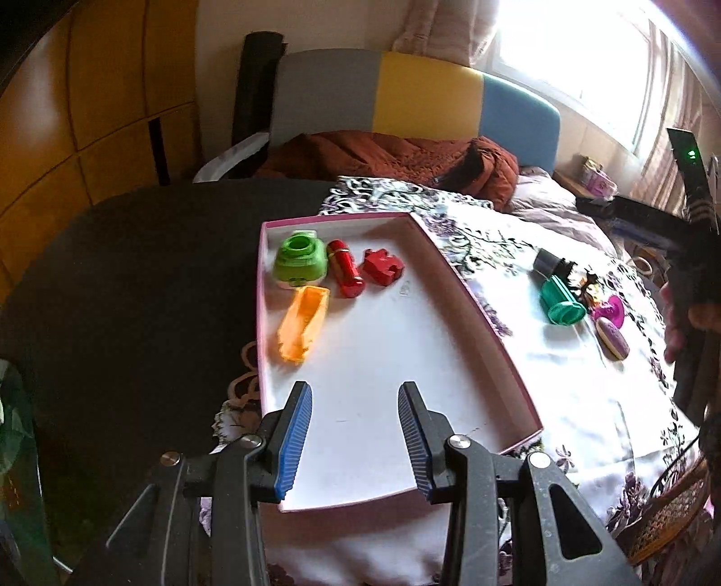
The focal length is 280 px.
> Is the point at <133, 238> nearer the camera than the point at <409, 506>, or is it the reverse?
The point at <409, 506>.
> how far is it the red cylinder @ <346, 269> to the point at <120, 248>
No need to be exact.
About 36 centimetres.
> Does this frame include the rust-coloured garment? Return a boolean.
True
> How far is the point at <221, 290> beyond the point at <342, 357> as seen from the camera? No need to be exact.
About 4 centimetres.
> What's the depth to the green toy @ <300, 262>? No need to be exact.
About 24 centimetres.
